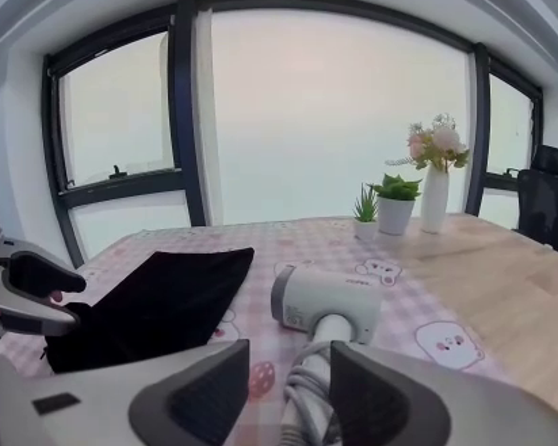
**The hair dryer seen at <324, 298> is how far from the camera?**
around 19.1 centimetres

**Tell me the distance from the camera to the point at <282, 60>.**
around 85.6 centimetres

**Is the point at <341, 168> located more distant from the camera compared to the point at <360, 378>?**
yes

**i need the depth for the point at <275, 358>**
around 18.9 centimetres

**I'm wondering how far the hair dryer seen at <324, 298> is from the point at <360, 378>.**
around 12.6 centimetres

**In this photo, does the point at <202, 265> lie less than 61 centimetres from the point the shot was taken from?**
yes

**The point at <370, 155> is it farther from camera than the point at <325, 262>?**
yes

